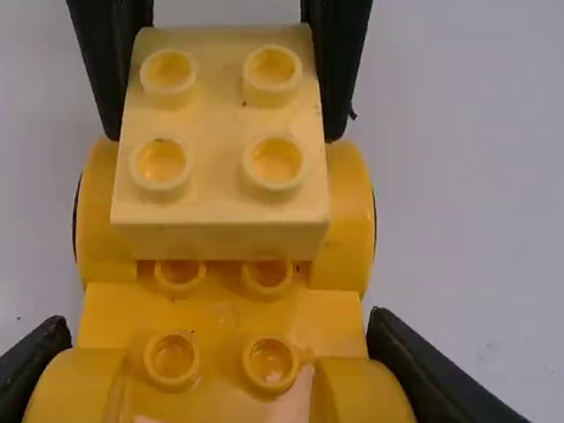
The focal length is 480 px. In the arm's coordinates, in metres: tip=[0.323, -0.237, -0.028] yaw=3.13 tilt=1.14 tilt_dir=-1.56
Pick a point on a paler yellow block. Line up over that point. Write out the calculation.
Paler yellow block: pixel (219, 162)
Spot straight below the gripper: (217, 338)
Gap right in the picture ≈ 0.003 m
Gap up in the picture ≈ 0.014 m
Picture right, in the arm's axes = (cos(yaw), sin(yaw)) = (cos(3.13), sin(3.13)) = (-1.000, 0.012)
Picture up, in the arm's axes = (-sin(yaw), cos(yaw)) = (-0.012, -1.000)
Move = gap right × picture right + gap up × picture up = 0.003 × (-1.000, 0.012) + 0.014 × (-0.012, -1.000) = (-0.003, -0.014) m
New position = tip + move = (0.323, -0.237) + (-0.003, -0.014) = (0.320, -0.251) m
Length of the move = √((-0.003)² + (-0.014)²) = 0.014 m
Lined up already (within 0.02 m)? 0.014 < 0.02, so yes
